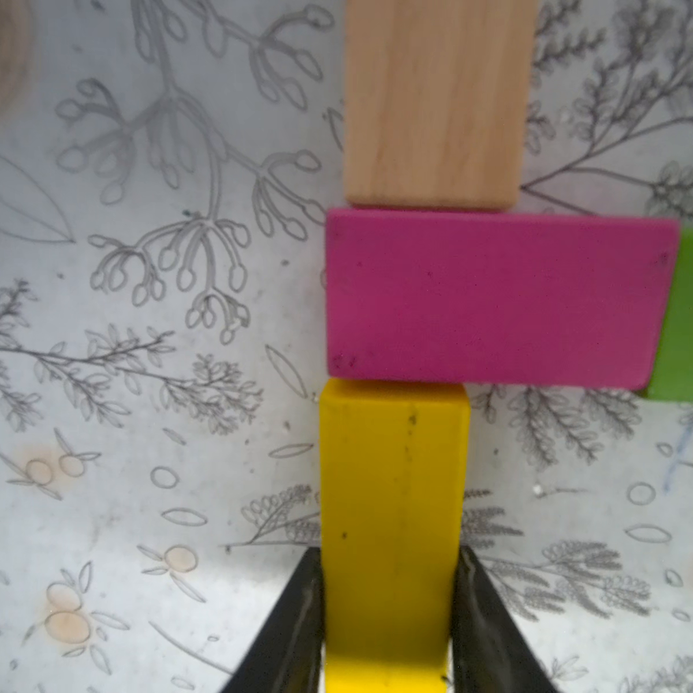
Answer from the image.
The distance separating the short pink block at (468,297) from the fingertips is 2.6 inches.
To line the gripper up with the long yellow block at (395,429), it should move 0.0 inches to the right and 1.6 inches up.
The picture puts the long yellow block at (395,429) at a depth of 3.0 inches.
